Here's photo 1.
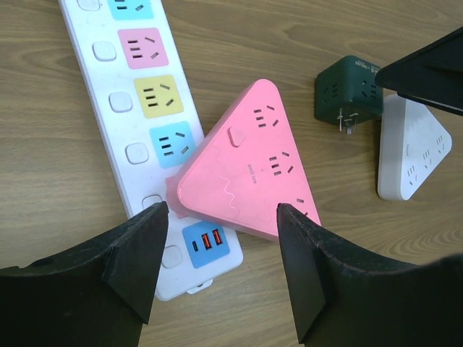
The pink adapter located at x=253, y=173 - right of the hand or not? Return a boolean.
True
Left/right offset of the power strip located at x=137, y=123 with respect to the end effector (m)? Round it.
Left: 0.07 meters.
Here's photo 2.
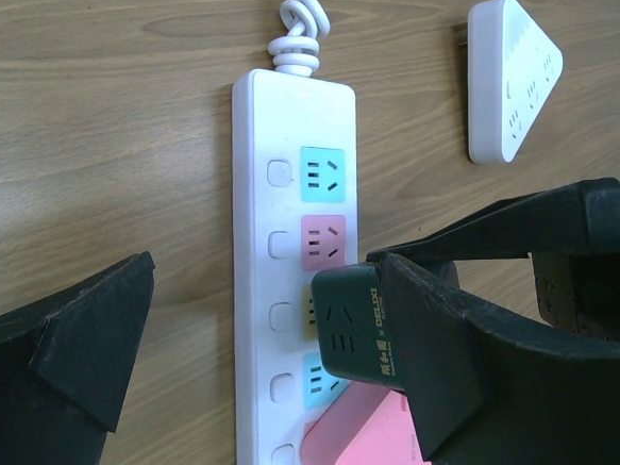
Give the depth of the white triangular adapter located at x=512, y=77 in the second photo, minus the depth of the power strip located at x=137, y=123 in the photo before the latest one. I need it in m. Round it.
0.13 meters.
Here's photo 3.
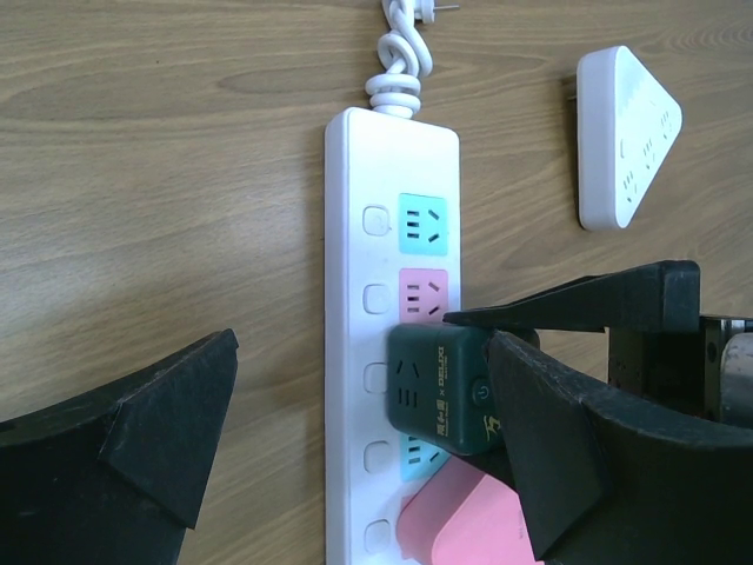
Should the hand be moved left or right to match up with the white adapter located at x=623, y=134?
Right.
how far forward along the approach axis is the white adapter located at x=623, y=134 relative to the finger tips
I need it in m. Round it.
0.23 meters.
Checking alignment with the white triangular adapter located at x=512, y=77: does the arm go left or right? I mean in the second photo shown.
Right.
